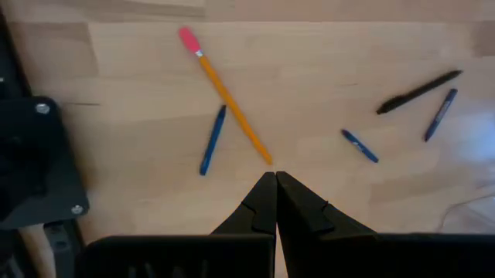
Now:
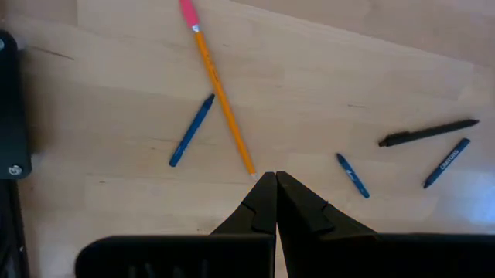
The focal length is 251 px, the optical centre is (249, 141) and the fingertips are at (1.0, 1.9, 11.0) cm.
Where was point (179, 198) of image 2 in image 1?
[213, 202]
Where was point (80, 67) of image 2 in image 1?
[106, 110]
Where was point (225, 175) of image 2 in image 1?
[249, 172]
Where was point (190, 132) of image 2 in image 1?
[212, 142]
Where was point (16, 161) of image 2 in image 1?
[76, 201]
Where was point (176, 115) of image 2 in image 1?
[197, 131]
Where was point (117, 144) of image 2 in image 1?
[153, 168]
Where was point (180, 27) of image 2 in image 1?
[184, 55]
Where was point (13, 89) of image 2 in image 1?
[62, 143]
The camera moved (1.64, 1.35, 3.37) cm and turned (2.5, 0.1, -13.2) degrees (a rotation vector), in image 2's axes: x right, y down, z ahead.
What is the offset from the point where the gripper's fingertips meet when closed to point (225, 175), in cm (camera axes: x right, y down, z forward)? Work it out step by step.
Match in image 1: (249, 172)
Lens distortion: small
Without the rotation = (249, 172) rotated by (-2.5, -0.1, 13.2) degrees = (240, 182)
Shift in x = 240 - 225 = 15 px
Pixels from centre = 240 - 249 = -9 px
Depth = (focal length · move right - pixels from centre · move ahead) / shift = (251 · 1.64 - (-9) · 3.37) / 15 = (411.64 - (-30.33)) / 15 = 441.97 / 15 = 29.5 cm
Right of the camera = (x - centre x) · depth / focal length = (225 - 249) · 29.5 / 251 = -2.8 cm
Down from the camera = (y - centre y) · depth / focal length = (175 - 141) · 29.5 / 251 = 4.0 cm
Offset = (right, down, depth) - fingertips = (-2.8, 4.0, 29.5) - (1.0, 1.9, 11.0) = (-3.8, 2.1, 18.5) cm
If I closed now, would that point be between the fingertips? no
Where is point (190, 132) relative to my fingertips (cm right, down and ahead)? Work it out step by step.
Match in image 1: (212, 142)
Lens distortion: small
Without the rotation = (212, 142) rotated by (-2.5, -0.1, 13.2) degrees = (211, 144)
Shift in x = 211 - 190 = 21 px
Pixels from centre = 211 - 249 = -38 px
Depth = (focal length · move right - pixels from centre · move ahead) / shift = (251 · 1.64 - (-38) · 3.37) / 21 = (411.64 - (-128.06)) / 21 = 539.7 / 21 = 25.7 cm
Right of the camera = (x - centre x) · depth / focal length = (190 - 249) · 25.7 / 251 = -6.0 cm
Down from the camera = (y - centre y) · depth / focal length = (132 - 141) · 25.7 / 251 = -0.9 cm
Offset = (right, down, depth) - fingertips = (-6.0, -0.9, 25.7) - (1.0, 1.9, 11.0) = (-7.0, -2.8, 14.7) cm
If I closed now, would that point be between the fingertips? no
